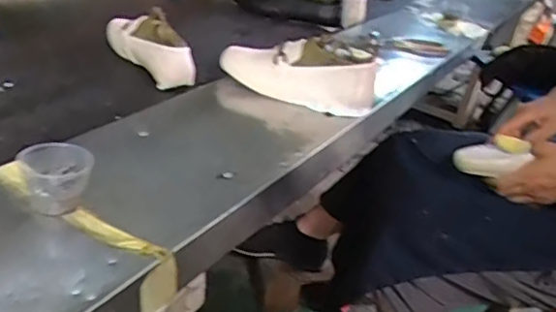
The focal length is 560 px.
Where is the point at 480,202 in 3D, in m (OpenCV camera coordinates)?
(0.337, 0.078, 0.929)

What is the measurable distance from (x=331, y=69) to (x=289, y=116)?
0.302 feet

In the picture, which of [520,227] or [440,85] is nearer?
[520,227]

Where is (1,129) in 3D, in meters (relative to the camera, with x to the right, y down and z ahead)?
(-0.366, -0.035, 0.741)

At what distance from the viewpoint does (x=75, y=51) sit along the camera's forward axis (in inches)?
40.31

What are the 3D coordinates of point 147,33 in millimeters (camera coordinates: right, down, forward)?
(-213, -200, 914)

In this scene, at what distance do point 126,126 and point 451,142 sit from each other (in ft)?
2.035

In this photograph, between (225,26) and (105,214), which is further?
(225,26)

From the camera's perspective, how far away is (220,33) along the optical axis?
1.302m

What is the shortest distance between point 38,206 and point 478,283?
0.683m

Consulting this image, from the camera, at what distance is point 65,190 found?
0.527 meters

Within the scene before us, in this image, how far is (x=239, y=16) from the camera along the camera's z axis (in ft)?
4.347

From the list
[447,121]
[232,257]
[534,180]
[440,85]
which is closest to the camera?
[534,180]

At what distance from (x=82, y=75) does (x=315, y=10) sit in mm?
591

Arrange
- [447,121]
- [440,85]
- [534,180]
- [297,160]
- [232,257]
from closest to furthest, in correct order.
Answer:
[297,160]
[534,180]
[232,257]
[447,121]
[440,85]

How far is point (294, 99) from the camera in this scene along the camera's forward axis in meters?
0.851

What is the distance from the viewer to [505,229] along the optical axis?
90.1cm

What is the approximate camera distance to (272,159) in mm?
692

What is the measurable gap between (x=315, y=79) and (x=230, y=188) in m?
0.256

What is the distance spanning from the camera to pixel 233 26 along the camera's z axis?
50.36 inches

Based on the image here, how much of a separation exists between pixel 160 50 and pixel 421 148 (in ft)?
1.621

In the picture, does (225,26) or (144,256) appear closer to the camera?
(144,256)

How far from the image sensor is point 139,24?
940 millimetres
